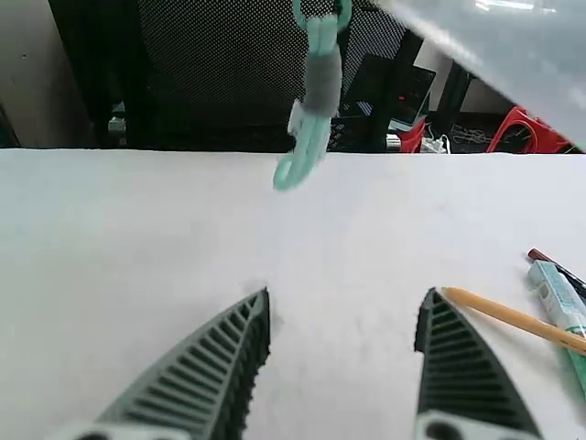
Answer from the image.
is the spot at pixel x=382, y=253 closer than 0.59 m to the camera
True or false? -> True.
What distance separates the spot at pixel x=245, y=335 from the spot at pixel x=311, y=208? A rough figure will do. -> ~0.29 m.
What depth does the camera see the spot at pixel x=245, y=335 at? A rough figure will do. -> ~0.11 m.
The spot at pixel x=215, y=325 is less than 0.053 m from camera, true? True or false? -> False.
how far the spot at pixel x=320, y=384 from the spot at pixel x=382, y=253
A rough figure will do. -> ~0.13 m.
